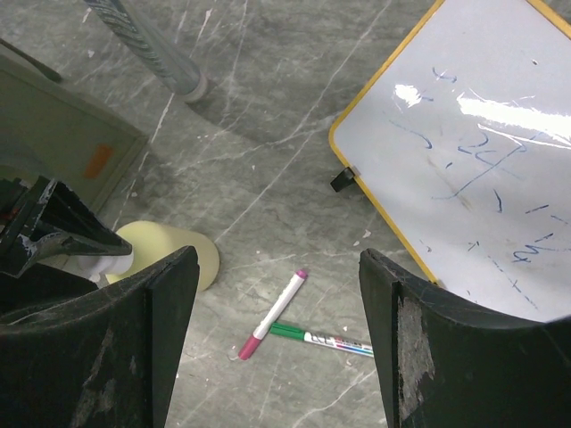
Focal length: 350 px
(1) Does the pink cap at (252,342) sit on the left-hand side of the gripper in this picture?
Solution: Yes
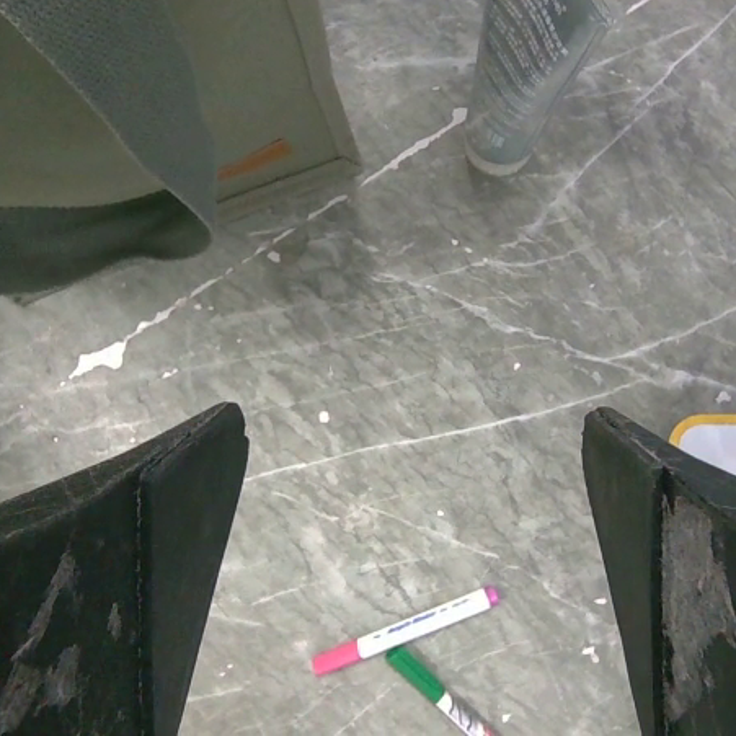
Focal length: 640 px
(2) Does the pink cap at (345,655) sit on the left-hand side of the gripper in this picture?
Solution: Yes
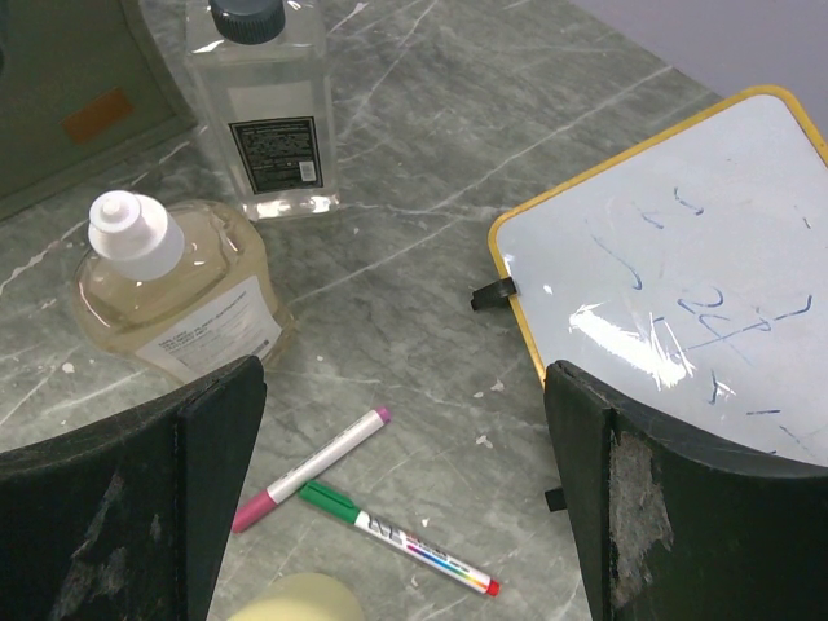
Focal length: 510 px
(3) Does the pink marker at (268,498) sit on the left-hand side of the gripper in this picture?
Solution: Yes
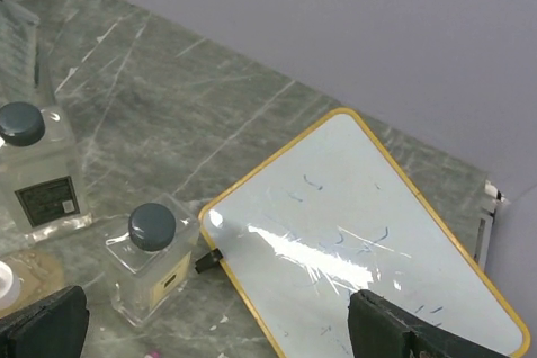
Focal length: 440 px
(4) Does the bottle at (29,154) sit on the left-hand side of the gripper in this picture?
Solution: Yes
